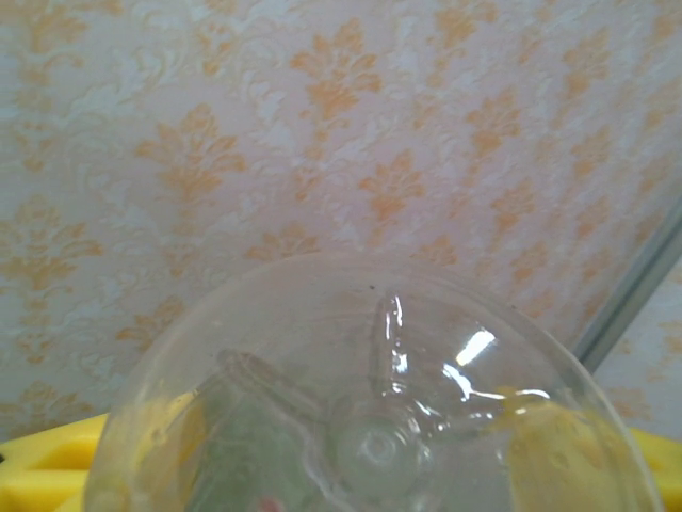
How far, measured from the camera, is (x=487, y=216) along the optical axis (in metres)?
0.37

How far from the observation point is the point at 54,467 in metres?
0.06

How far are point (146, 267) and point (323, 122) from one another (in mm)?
136

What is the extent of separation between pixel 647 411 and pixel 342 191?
58.8cm

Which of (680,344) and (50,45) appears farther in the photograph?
(680,344)

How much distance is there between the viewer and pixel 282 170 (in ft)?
0.84

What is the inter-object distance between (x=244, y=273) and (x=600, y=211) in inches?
15.67

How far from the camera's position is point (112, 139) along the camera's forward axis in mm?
203

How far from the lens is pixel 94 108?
19.3 centimetres

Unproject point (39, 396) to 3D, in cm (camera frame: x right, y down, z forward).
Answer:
(-18.4, 8.7, 25.8)

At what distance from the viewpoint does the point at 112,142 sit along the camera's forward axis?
0.20 metres

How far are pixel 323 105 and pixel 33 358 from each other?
22.6cm

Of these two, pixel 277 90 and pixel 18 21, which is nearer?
pixel 18 21

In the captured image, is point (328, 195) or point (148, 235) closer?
point (148, 235)

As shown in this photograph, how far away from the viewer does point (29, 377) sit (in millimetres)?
248

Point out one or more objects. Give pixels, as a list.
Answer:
- clear plastic bottle (372, 428)

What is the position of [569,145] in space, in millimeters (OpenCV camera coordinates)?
(208, -99, 371)

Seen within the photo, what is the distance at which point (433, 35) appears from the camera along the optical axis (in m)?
0.25
